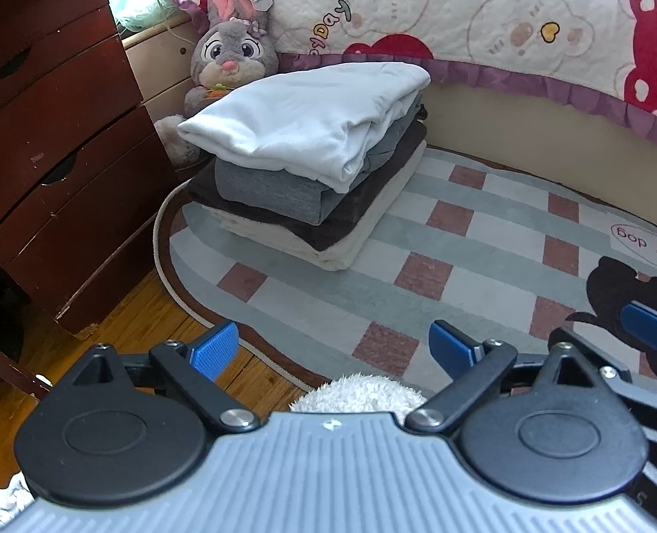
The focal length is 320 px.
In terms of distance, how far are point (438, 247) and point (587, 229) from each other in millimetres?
347

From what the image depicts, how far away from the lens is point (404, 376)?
1.246 feet

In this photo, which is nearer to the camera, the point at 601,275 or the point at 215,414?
the point at 215,414

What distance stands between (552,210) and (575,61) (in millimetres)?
314

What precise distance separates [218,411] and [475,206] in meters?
0.618

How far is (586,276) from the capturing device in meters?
0.432

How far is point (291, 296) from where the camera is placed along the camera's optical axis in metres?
0.484

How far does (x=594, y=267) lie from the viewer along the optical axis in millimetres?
440

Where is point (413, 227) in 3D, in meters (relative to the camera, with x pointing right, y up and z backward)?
(0.149, 0.069, -0.555)

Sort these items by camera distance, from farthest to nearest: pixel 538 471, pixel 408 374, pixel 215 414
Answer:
pixel 408 374 → pixel 215 414 → pixel 538 471

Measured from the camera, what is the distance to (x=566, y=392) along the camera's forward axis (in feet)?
0.198

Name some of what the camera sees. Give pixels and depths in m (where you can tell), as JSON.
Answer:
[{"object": "checked rug", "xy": [434, 249], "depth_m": 0.514}, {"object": "grey plush rabbit", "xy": [229, 53]}, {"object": "wooden floor", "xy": [130, 318]}]

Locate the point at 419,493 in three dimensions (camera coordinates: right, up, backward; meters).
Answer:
(0.015, -0.038, -0.043)

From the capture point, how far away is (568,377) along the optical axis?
7.9 cm

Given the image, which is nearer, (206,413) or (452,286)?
(206,413)

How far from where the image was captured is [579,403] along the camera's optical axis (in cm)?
5.5

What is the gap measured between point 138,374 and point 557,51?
65.6 cm

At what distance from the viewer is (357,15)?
0.539m
